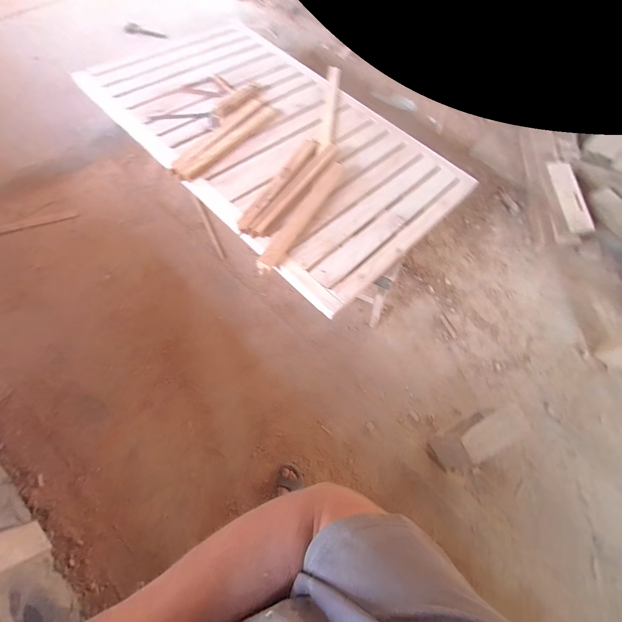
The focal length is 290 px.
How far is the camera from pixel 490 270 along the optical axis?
1818mm

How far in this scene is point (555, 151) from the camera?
6.551 feet

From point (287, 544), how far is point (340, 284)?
0.89 meters

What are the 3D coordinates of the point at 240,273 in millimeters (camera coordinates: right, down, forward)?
(-411, -220, 1682)

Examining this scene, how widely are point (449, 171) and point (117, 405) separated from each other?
191.5 centimetres

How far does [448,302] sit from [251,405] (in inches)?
49.32

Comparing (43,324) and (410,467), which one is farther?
(43,324)

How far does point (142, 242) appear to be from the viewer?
5.718 ft

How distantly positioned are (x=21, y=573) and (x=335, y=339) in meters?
1.39

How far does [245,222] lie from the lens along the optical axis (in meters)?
1.11

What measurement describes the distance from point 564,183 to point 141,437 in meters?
2.66

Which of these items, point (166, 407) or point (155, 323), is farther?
point (155, 323)

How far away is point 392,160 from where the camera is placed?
1382mm

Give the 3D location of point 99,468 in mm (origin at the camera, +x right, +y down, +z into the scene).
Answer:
(-907, 675, 1228)

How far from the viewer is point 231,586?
22.7 centimetres

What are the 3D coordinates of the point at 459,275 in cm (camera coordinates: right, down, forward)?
(95.3, -22.6, 184.4)

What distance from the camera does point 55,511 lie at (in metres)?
1.15

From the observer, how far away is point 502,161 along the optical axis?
7.064 ft

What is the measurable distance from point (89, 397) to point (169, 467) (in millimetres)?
523

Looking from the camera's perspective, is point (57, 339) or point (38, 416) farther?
point (57, 339)

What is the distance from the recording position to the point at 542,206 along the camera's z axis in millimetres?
1889
